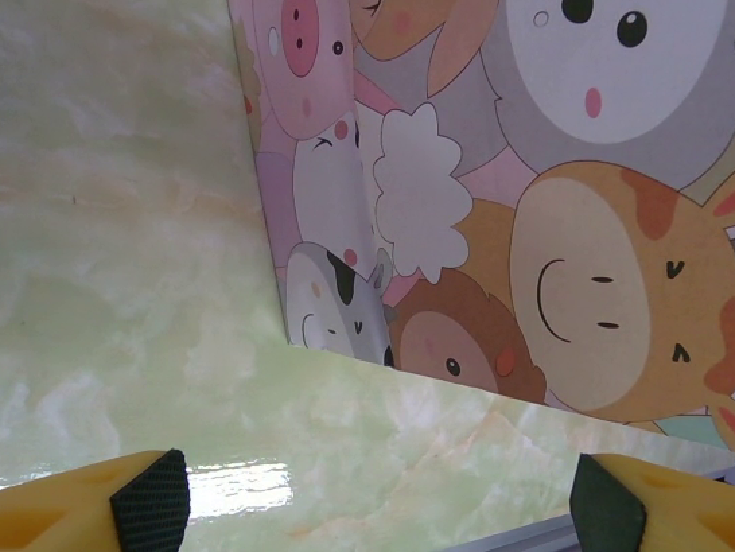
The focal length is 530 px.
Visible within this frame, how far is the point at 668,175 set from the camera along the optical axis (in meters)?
0.090

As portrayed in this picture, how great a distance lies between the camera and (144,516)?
78 millimetres

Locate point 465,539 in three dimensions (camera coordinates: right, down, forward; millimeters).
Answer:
(55, 148, 294)

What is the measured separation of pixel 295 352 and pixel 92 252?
3.34 inches

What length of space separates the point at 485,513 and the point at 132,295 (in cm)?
23.7

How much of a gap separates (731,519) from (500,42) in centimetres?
9.2

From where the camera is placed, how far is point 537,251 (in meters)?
0.115

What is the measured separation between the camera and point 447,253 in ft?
0.450

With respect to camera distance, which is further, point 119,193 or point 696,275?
point 119,193

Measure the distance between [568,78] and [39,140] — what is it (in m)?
0.144

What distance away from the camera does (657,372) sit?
0.104 m

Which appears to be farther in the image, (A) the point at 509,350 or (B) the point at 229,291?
(B) the point at 229,291

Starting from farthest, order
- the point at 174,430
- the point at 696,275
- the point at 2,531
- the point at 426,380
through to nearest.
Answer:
the point at 426,380 > the point at 174,430 > the point at 696,275 > the point at 2,531

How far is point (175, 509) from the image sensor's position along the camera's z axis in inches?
3.52

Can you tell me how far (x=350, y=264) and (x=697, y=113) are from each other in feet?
0.354

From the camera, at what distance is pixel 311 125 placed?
17.0 centimetres

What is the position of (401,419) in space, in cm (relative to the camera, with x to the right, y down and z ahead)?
(1.7, 7.0, 25.6)

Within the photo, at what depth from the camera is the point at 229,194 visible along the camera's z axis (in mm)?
193

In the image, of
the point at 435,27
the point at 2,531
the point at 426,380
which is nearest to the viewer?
the point at 2,531

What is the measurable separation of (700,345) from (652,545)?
43 millimetres

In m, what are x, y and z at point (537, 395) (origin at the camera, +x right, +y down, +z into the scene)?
(0.042, 0.029, 0.128)

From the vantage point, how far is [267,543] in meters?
0.210

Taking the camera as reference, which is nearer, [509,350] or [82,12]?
[509,350]
